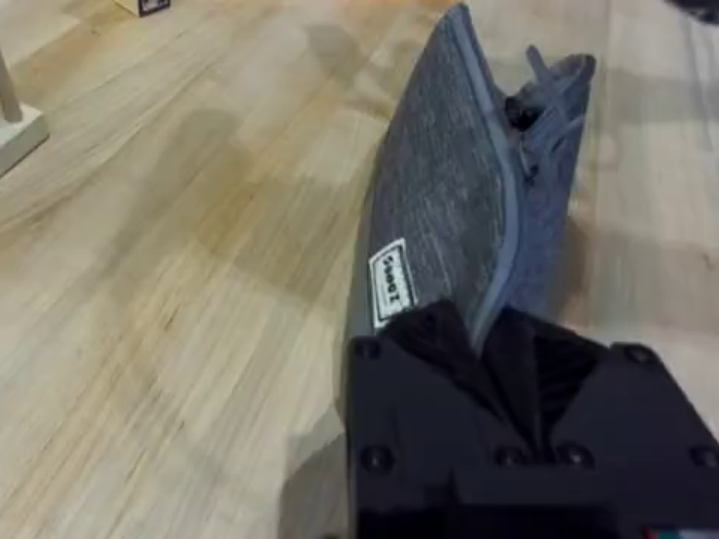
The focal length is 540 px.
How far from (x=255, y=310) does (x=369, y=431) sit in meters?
0.154

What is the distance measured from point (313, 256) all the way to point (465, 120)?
10.1 centimetres

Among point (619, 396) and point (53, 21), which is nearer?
point (619, 396)

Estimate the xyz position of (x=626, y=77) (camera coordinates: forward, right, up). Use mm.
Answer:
(485, 231, 167)

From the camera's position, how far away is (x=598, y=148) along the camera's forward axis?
0.405 m

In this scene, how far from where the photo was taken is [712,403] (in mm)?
284

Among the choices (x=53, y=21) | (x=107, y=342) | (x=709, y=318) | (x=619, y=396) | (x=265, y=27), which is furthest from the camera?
(x=265, y=27)

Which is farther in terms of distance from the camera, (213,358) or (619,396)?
(213,358)

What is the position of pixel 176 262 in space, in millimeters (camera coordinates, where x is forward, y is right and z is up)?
(262, -89, 3)

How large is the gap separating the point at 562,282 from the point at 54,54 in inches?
13.32

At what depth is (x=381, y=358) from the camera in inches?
5.33

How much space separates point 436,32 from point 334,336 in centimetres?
16.0

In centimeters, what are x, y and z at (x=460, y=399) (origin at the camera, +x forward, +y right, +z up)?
(12.1, 2.2, -2.9)

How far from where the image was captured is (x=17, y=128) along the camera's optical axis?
27.1cm

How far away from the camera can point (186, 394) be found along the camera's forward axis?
0.732ft

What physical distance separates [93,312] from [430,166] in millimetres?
162

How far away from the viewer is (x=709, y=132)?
0.457 metres

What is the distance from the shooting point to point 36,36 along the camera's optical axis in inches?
13.54

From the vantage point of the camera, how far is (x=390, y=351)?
13.8cm

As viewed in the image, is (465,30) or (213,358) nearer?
(213,358)

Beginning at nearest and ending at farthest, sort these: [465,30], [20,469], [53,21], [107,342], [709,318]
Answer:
[20,469], [107,342], [465,30], [709,318], [53,21]

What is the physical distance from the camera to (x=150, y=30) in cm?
37.4

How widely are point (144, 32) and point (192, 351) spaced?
0.829 feet
